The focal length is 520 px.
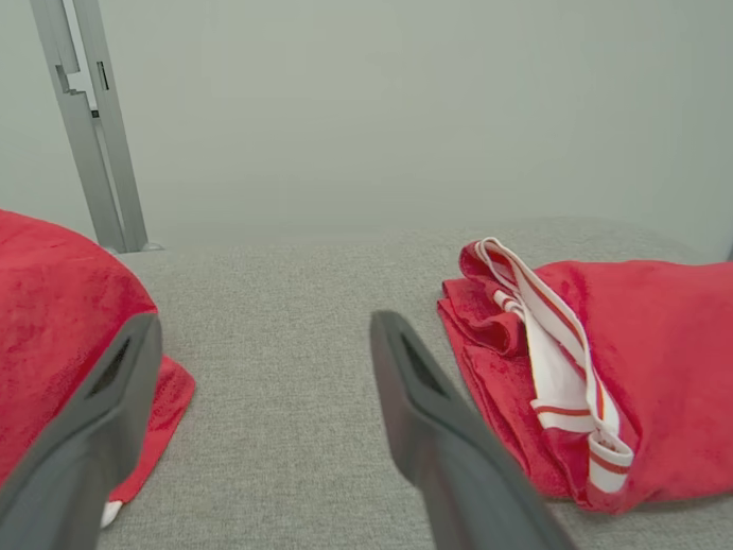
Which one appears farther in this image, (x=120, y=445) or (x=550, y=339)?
(x=550, y=339)

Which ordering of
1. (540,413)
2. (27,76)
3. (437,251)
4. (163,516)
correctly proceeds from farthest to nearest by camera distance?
1. (27,76)
2. (437,251)
3. (540,413)
4. (163,516)

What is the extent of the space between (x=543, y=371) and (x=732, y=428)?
7.8 centimetres

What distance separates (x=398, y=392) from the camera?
0.294ft

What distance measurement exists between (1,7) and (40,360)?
604mm

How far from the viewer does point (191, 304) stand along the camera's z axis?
0.364 meters

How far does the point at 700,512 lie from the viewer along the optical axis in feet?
0.821

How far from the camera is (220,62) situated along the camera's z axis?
2.171ft

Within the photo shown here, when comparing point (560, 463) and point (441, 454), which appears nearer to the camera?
point (441, 454)

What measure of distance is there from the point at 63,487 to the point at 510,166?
0.818 m

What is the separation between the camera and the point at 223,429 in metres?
0.262

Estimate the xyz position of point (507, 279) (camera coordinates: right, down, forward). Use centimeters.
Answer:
(8.1, 0.3, 33.8)

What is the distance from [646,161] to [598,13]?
233 mm

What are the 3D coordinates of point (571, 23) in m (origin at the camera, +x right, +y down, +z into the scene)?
(0.255, -0.321, 0.743)

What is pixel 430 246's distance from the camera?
0.461 m

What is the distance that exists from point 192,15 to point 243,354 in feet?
1.674

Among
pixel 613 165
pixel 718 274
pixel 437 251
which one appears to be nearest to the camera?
pixel 718 274

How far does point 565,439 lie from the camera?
0.848 ft

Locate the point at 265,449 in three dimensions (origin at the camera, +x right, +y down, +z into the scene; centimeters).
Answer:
(-4.9, 8.6, 25.3)

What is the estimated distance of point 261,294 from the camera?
0.379 m

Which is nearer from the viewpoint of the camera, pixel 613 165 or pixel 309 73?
pixel 309 73

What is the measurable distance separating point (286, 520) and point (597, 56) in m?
0.752

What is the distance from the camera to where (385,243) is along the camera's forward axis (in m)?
0.468
